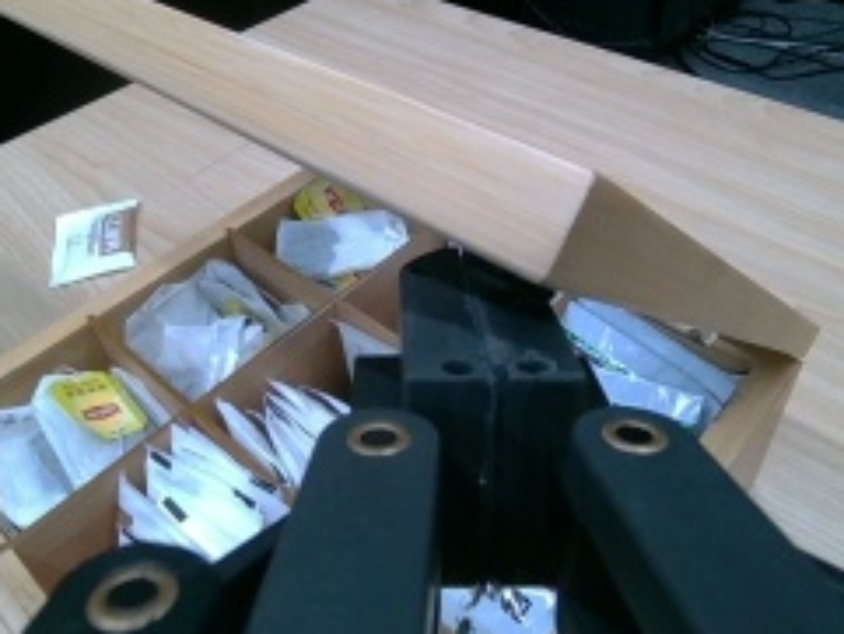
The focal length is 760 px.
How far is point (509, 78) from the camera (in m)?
0.569
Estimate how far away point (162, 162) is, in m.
0.517
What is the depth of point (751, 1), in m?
2.114
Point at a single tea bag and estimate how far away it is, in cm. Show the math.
Pixel: (96, 243)
Endpoints: (54, 252), (136, 233)
Size in pixels = √((136 - 54)² + (252 - 233)²) = 84 px
True size ≈ 4.9 cm
Distance = focal length · true size / size in pixels = 760 · 4.9 / 84 = 44.3 cm
